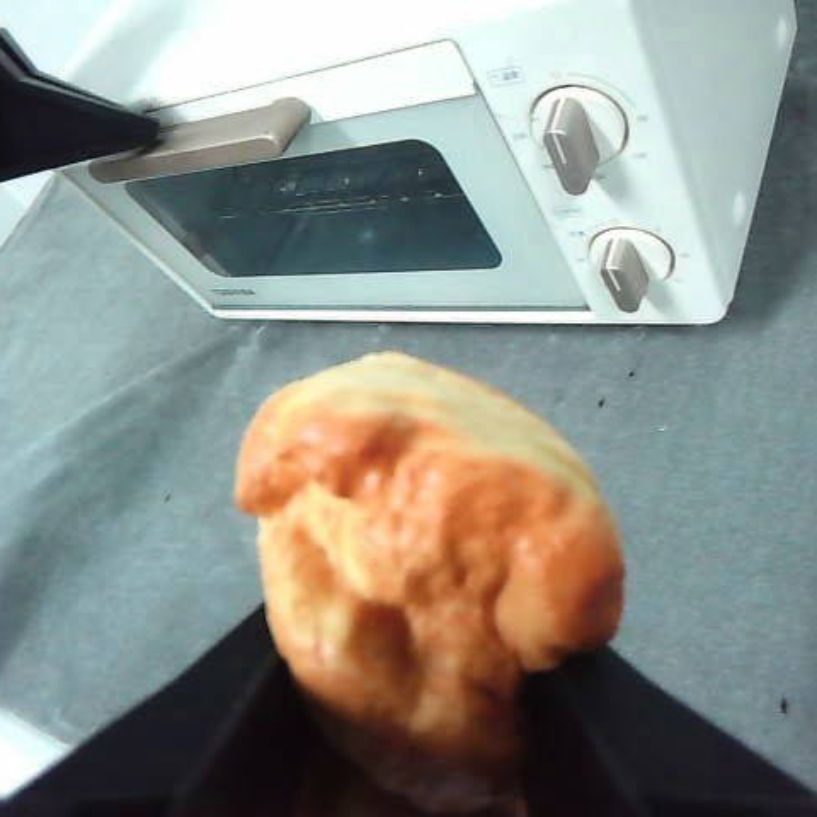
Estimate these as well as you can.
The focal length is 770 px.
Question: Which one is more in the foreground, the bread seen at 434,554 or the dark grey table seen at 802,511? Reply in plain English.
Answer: The bread is nearer.

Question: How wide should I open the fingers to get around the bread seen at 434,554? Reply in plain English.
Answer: That'd be about 4.4 cm.

